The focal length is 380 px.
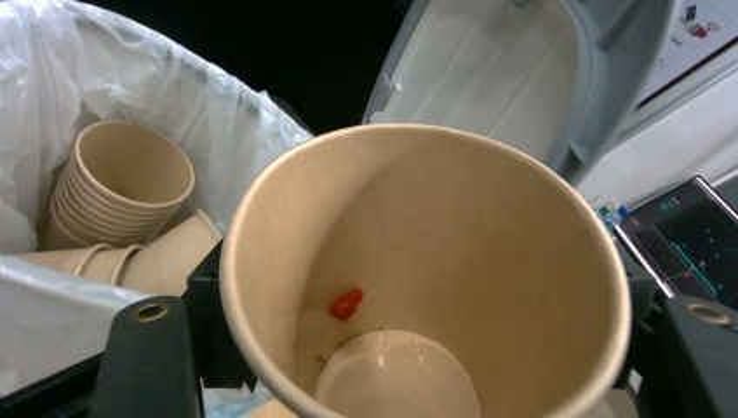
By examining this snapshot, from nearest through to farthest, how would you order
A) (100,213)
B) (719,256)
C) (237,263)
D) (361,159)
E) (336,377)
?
(237,263)
(361,159)
(336,377)
(100,213)
(719,256)

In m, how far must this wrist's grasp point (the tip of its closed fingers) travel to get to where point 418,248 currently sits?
0.014

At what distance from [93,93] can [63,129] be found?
1.16 inches

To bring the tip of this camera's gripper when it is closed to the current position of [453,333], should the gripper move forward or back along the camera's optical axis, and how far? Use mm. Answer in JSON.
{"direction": "forward", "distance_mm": 20}

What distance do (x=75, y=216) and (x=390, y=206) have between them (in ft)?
0.793

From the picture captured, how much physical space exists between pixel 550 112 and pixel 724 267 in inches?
66.68

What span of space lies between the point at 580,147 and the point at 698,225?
173.1 cm

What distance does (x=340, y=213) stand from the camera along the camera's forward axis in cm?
10.6

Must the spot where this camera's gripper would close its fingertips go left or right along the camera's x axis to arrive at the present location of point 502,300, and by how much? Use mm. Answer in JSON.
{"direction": "right", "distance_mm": 28}

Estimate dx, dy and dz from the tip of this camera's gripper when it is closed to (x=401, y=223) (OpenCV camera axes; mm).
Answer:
(1, -2, 5)

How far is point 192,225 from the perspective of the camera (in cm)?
24.1

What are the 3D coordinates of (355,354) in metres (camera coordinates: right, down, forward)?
(-0.004, 0.052, 0.135)

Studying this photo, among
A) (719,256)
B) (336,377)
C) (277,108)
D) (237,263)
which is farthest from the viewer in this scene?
(719,256)

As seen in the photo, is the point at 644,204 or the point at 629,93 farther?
the point at 644,204

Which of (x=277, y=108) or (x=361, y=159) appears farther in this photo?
(x=277, y=108)

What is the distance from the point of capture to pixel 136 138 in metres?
0.281

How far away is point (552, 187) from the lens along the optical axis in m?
0.085

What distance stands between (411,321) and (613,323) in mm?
87

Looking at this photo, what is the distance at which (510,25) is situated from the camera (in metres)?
0.175

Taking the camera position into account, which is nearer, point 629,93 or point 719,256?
point 629,93

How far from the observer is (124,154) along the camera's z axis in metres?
0.281

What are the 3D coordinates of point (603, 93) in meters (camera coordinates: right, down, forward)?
(0.073, -0.036, 0.117)

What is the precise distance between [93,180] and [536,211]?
0.833ft

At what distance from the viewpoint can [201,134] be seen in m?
0.292

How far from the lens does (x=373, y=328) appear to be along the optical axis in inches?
5.77

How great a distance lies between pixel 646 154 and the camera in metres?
1.180

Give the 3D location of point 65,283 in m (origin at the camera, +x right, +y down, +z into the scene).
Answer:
(-0.103, 0.025, 0.128)
